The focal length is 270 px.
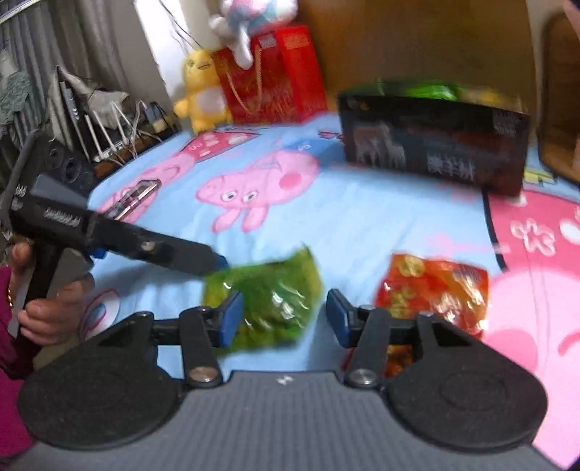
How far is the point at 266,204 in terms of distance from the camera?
0.272 metres

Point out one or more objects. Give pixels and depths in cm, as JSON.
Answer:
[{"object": "dark cardboard box", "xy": [435, 145], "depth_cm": 21.0}, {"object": "cartoon-pig bedsheet", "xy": [363, 217], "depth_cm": 21.6}]

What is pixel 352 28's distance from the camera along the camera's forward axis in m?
0.367

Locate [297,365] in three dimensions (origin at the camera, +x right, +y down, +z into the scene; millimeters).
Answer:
(8, 73, 135)

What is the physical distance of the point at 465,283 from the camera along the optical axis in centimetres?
12.8

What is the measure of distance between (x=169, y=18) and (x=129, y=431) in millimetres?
971

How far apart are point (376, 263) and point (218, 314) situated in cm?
11.6

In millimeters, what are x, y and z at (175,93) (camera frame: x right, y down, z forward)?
(-337, -439, 721)

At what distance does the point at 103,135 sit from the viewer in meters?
0.687

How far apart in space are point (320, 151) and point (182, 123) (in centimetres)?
50.9

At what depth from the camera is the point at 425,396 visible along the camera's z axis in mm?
43

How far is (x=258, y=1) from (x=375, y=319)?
49.8 cm

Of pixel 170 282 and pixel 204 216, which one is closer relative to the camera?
pixel 170 282

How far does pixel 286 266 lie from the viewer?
165mm

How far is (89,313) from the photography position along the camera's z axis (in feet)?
0.701

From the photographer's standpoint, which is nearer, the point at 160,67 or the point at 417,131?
the point at 417,131

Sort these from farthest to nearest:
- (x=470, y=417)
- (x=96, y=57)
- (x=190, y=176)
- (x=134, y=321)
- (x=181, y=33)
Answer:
1. (x=96, y=57)
2. (x=181, y=33)
3. (x=190, y=176)
4. (x=134, y=321)
5. (x=470, y=417)

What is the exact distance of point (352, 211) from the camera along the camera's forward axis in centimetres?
22.6
